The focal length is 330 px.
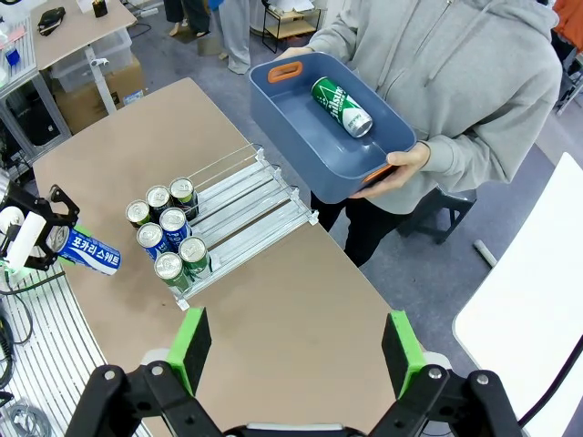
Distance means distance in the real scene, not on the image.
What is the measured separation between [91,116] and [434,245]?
2.310m

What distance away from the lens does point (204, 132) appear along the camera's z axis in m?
0.880

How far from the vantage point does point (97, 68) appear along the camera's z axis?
4.729ft

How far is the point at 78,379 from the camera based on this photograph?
0.673 meters

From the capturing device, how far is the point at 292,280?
2.369 feet

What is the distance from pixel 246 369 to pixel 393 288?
49.23 inches

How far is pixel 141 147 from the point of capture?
84.1 centimetres

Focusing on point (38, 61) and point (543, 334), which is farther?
point (38, 61)

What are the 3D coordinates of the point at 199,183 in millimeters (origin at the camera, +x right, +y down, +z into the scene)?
(-230, -109, 807)

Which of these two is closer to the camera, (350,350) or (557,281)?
(350,350)

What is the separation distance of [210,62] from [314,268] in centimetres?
217.3

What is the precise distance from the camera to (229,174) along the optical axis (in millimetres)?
826

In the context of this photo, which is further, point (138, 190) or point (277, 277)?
point (138, 190)

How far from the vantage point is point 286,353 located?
0.651 metres

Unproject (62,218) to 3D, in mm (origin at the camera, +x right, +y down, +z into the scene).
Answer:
(-351, -11, 419)

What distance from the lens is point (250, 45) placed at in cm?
237.1

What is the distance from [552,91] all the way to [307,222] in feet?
1.996

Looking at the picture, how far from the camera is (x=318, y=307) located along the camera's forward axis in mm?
702

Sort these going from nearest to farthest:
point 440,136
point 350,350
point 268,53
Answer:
point 440,136 < point 350,350 < point 268,53

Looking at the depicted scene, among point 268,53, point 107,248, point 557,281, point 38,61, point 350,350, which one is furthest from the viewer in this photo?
point 268,53

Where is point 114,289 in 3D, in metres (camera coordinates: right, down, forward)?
(-0.403, 0.144, 0.668)

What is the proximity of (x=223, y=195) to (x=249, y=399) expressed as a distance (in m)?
0.477

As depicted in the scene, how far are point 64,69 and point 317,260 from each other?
1.821 meters
